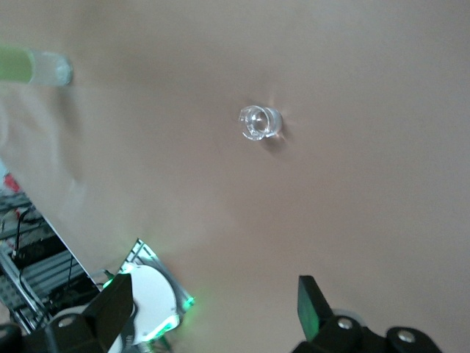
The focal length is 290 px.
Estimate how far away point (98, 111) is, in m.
0.649
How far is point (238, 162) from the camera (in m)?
0.502
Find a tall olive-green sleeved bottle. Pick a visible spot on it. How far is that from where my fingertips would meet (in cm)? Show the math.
Where the fingertips would meet: pixel (218, 281), depth ≈ 16.4 cm
Tall olive-green sleeved bottle: pixel (33, 66), depth ≈ 59.4 cm
Forward = object depth − fingertip depth = 59.4 − 16.4 = 43.0 cm
Right of the fingertips ≈ -41.8 cm
Down from the fingertips ≈ -29.4 cm
Distance = √(forward² + right² + down²) = √(43.0² + (-41.8)² + (-29.4)²) = 66.8 cm
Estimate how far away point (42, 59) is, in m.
0.614
